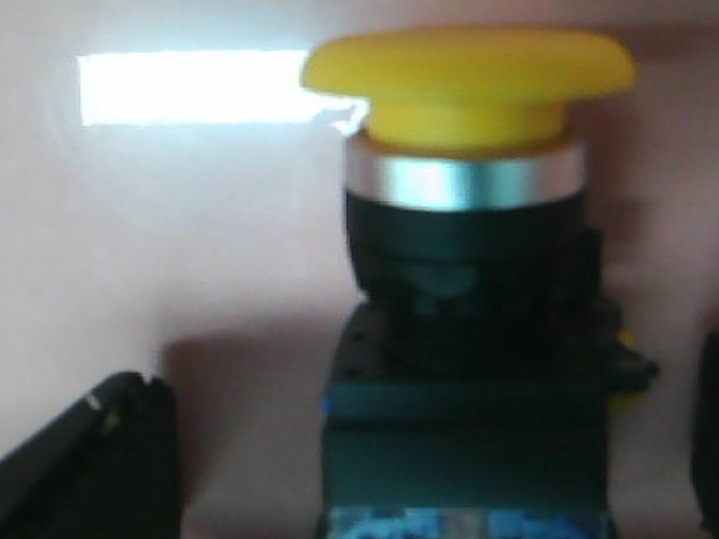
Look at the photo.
For the fingers to point straight at the glossy yellow-capped button at (443, 86), how much horizontal and vertical travel is needed?

The end effector points straight at the glossy yellow-capped button at (443, 86) after shifting 0.0 cm right and 4.9 cm up.

